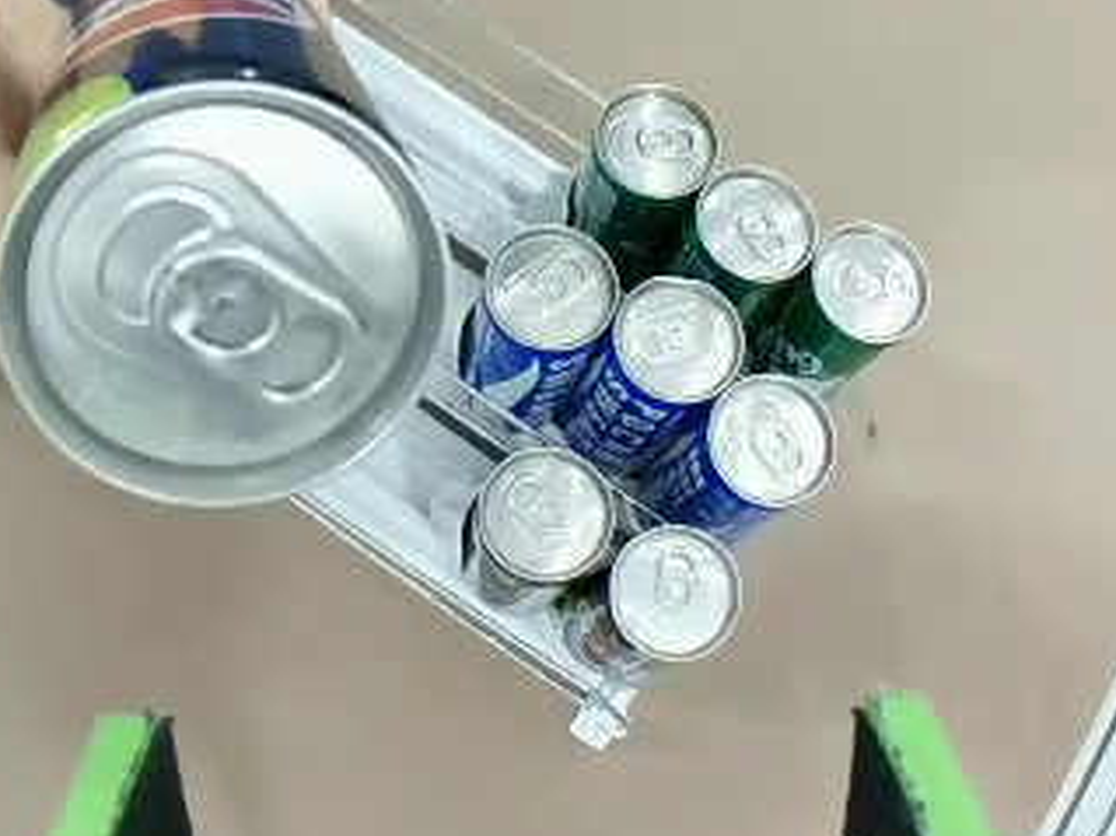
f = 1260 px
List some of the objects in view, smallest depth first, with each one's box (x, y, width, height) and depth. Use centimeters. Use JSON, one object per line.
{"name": "blue soda can", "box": [640, 374, 196, 161], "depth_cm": 46.9}
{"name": "blue soda can", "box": [560, 276, 185, 200], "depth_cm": 47.8}
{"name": "blue soda can", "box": [462, 227, 157, 200], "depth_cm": 48.0}
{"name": "green soda can", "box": [756, 224, 175, 164], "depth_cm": 49.5}
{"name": "green soda can", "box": [672, 164, 147, 161], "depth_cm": 49.7}
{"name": "green soda can", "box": [570, 84, 147, 203], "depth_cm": 50.4}

